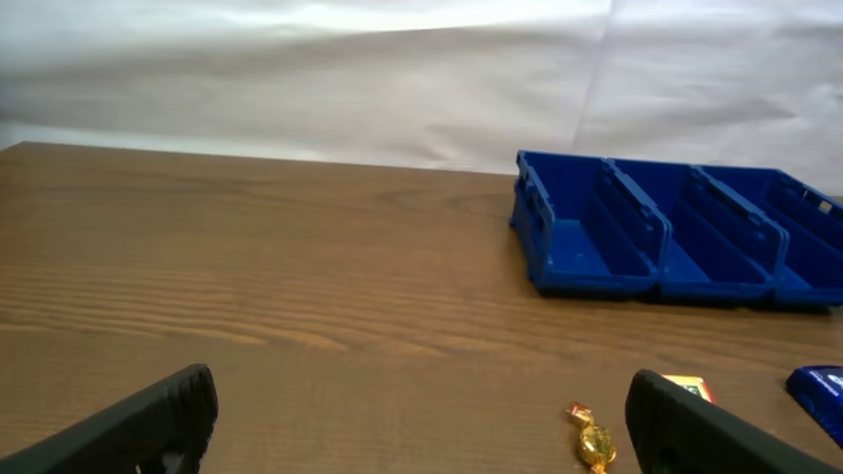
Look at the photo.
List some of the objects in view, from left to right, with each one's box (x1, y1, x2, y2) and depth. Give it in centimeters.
1. blue plastic bin: [511, 151, 669, 296]; 48.5 cm
2. gold wrapped candy: [568, 402, 616, 474]; 25.4 cm
3. blue plastic bin: [611, 159, 786, 303]; 40.5 cm
4. blue plastic bin: [703, 166, 843, 305]; 41.0 cm

